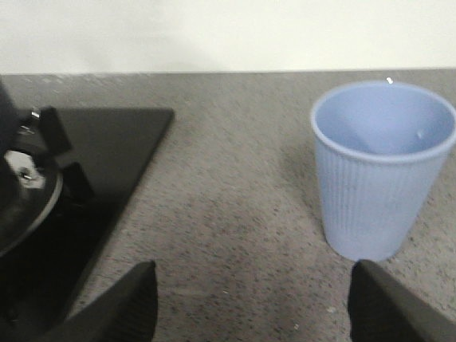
Estimate how much forward motion is left before the fingertips draw even with the pale blue ribbed cup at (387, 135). Measure in millimetres. Leave out the unit. -> 162
The pale blue ribbed cup is on the left or the right of the end effector? -> right
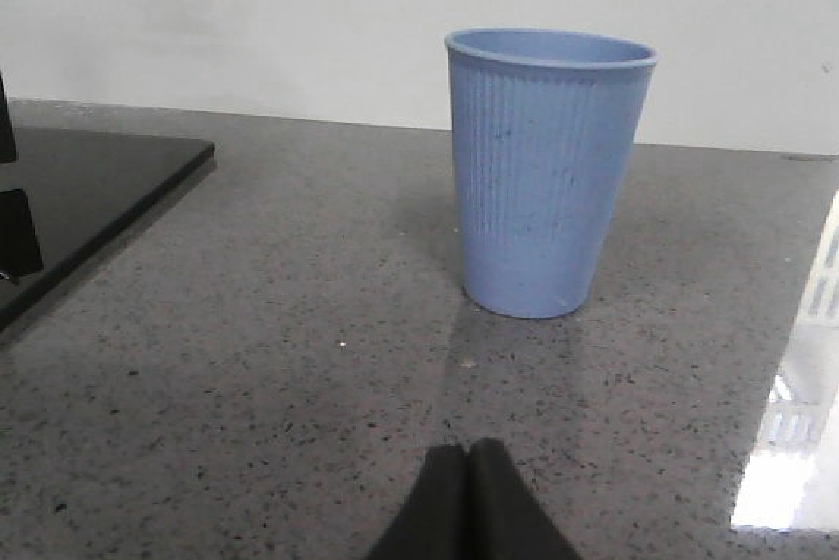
Estimate how much forward motion is left before the fingertips draw even with the pale blue ribbed cup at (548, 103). Measure in millimetres. Leave out the unit. -> 164
The pale blue ribbed cup is on the left or the right of the end effector? -> right
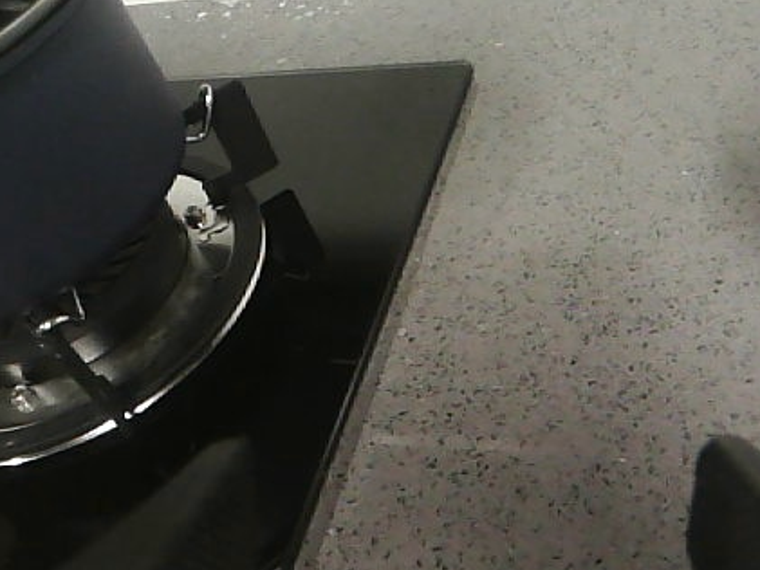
Estimate how much forward motion is left before the fingertips draw even with the pot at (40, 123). Measure in millimetres. Leave out the unit. -> 177
The pot is on the left or the right of the end effector? -> left
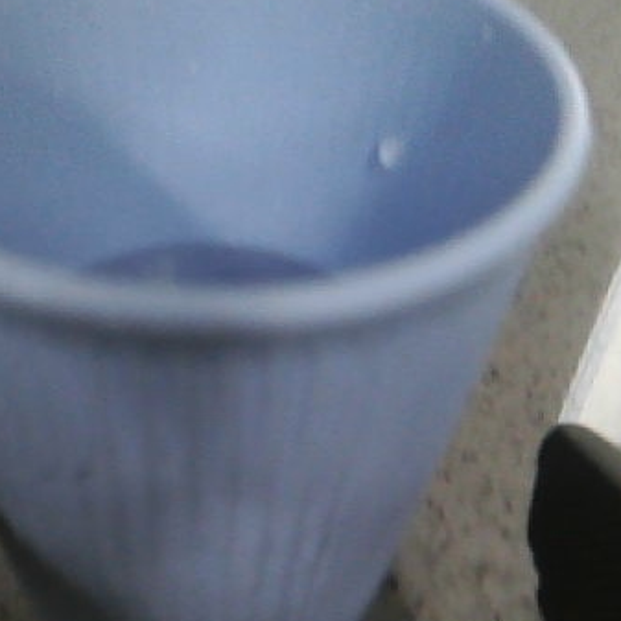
Estimate how much forward motion is left before the fingertips draw even with the pale blue ribbed cup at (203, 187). Measure in millimetres. Leave out the unit. -> 47
The pale blue ribbed cup is on the left or the right of the end effector? -> left
